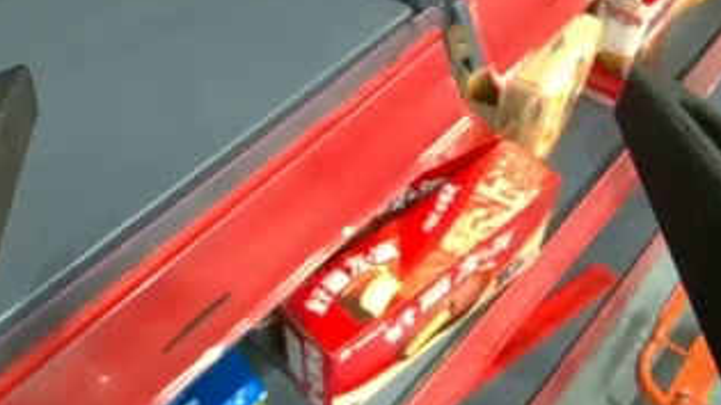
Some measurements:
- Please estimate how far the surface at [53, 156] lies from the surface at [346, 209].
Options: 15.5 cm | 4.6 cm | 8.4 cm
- 8.4 cm
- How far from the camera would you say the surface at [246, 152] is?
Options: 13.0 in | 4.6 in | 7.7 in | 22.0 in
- 7.7 in
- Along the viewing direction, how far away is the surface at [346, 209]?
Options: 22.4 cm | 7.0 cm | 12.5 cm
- 22.4 cm
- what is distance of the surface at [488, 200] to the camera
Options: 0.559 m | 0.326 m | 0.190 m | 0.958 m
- 0.559 m
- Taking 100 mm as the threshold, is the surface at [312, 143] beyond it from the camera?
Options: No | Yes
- Yes
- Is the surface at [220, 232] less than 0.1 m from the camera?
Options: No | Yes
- No
